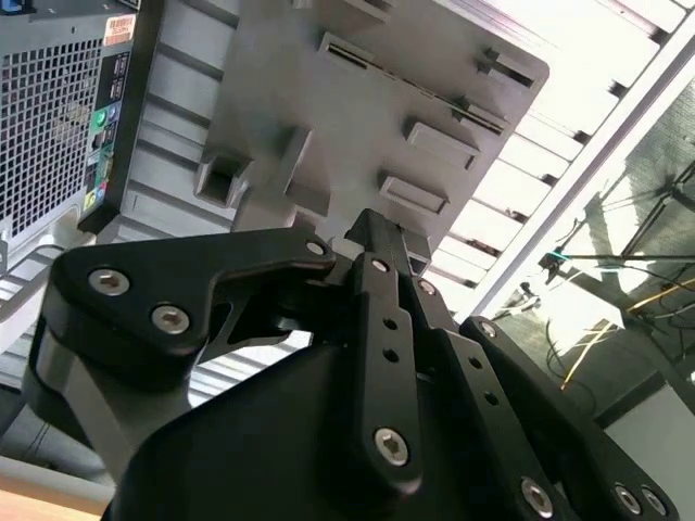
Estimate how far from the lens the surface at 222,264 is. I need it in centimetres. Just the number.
9.3
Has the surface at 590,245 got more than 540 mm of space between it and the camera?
yes
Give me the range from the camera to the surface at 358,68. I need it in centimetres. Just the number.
29.0
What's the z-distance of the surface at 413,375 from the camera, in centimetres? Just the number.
8.4
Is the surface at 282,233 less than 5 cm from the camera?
no
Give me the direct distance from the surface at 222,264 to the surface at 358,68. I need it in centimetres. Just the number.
23.8
